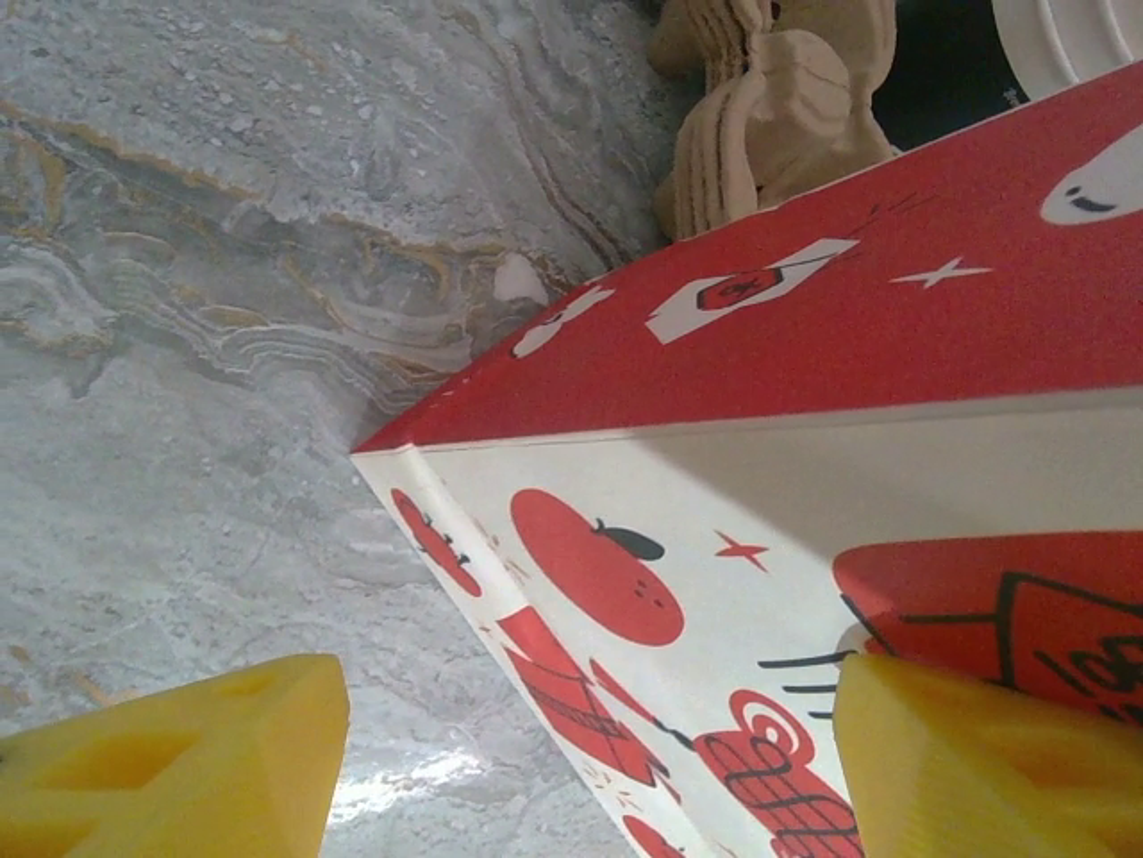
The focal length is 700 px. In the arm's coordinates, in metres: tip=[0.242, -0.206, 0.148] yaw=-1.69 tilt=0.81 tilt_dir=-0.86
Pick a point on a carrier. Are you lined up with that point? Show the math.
Carrier: pixel (786, 108)
Spot straight below the gripper: (319, 594)
Error right in the picture: about 0.134 m
Error up in the picture: about 0.164 m
Picture right, in the arm's axes = (cos(yaw), sin(yaw)) = (cos(-1.69), sin(-1.69)) = (-0.119, -0.993)
Picture up, in the arm's axes = (-sin(yaw), cos(yaw)) = (0.993, -0.119)
Move = error right * picture right + error up * picture up = 0.134 * (-0.119, -0.993) + 0.164 * (0.993, -0.119) = (0.147, -0.153) m
New position = tip + move = (0.242, -0.206) + (0.147, -0.153) = (0.389, -0.359) m
Distance to move = sqrt(0.147^2 + (-0.153)^2) = 0.212 m
Lined up (within 0.02 m)? 0.212 >= 0.02, so no
